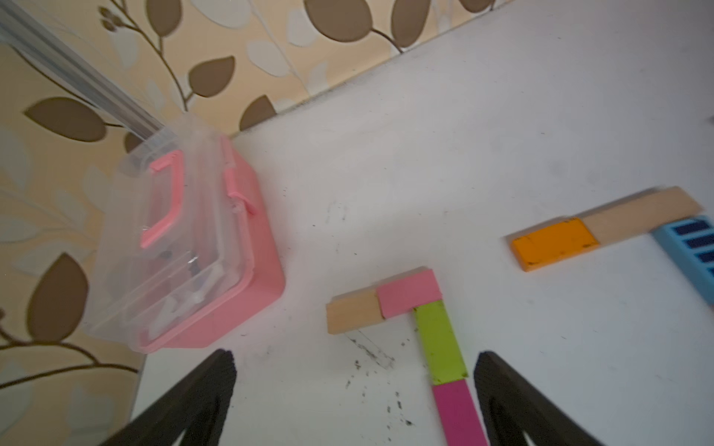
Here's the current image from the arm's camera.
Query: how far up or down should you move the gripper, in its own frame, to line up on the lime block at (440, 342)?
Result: down 10 centimetres
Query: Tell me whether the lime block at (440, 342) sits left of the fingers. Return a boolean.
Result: false
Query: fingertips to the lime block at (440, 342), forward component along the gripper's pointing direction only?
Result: approximately 9 centimetres
